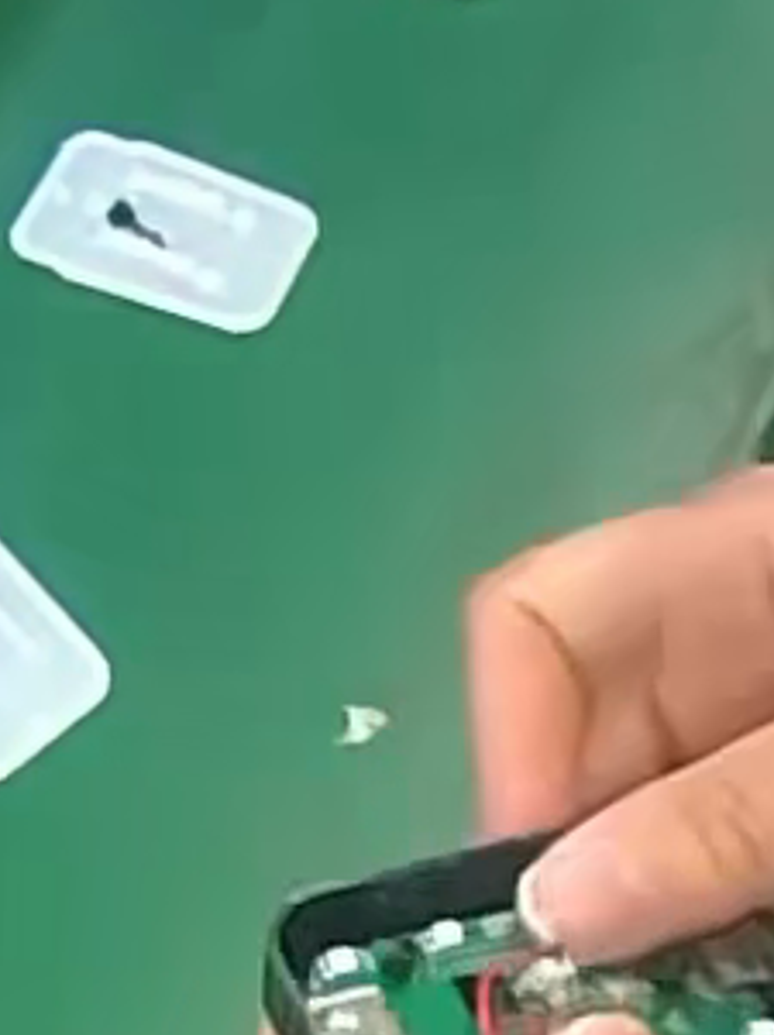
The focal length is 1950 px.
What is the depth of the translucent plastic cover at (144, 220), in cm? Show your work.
Edge pixels: (35, 184), (296, 283)
Actual size ≈ 6.9 cm
Size in pixels = √((296 - 35)² + (283 - 184)²) = 279 px
Distance = focal length × actual size / size in pixels = 1950 × 6.9 / 279 = 48.2 cm
